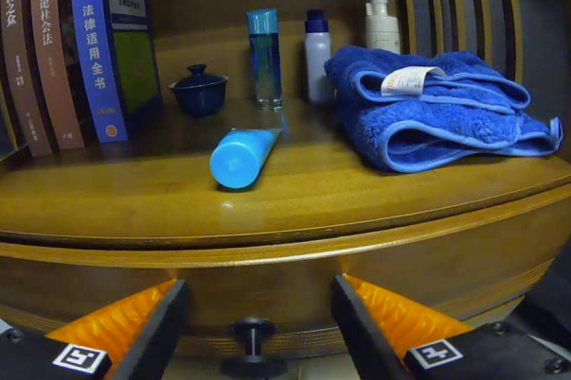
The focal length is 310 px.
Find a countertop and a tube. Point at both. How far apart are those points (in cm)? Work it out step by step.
Countertop: pixel (137, 196), depth ≈ 19.2 cm
Tube: pixel (241, 156), depth ≈ 18.7 cm
Gap in the image plane ≈ 7.5 cm
Depth gap = 19.2 − 18.7 = 0.5 cm
Distance = √(gap in the image plane² + depth gap²) = √(7.5² + 0.5²) = 7.5 cm
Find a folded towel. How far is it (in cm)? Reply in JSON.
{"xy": [431, 111], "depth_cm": 17.6}
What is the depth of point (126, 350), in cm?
7.8
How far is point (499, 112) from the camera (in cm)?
17.2
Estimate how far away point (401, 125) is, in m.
0.170
